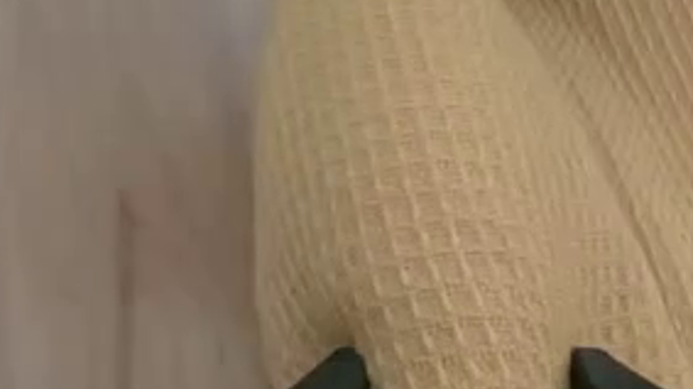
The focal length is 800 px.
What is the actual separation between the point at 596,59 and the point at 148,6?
0.098 metres

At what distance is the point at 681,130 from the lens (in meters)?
0.162

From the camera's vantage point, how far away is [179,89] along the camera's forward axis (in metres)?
0.162

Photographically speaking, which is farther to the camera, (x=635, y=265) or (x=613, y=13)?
(x=613, y=13)

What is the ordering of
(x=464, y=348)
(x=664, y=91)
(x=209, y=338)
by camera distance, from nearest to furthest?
(x=464, y=348), (x=209, y=338), (x=664, y=91)

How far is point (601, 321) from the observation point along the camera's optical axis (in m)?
0.122

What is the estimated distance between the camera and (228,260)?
0.138m

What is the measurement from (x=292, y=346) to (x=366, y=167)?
27mm

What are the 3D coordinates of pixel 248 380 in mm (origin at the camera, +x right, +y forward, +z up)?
(-15, 125, -29)

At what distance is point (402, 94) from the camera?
11.2 cm

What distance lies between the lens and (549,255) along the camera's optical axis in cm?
10.7

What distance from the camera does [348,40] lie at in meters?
0.119

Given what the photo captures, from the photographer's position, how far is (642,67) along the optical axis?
17.3 centimetres

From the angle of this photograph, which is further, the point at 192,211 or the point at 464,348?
the point at 192,211

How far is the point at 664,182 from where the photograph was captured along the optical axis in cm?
15.4

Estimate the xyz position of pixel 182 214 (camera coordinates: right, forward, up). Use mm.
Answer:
(-29, 144, -4)

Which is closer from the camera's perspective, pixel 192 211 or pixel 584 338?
pixel 584 338

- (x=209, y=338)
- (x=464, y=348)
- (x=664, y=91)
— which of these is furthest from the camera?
(x=664, y=91)

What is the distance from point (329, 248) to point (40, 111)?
0.080 m

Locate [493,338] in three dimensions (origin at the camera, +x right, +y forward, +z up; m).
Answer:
(0.018, 0.095, -0.018)

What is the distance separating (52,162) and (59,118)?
1.1 centimetres

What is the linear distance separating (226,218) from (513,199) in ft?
0.187
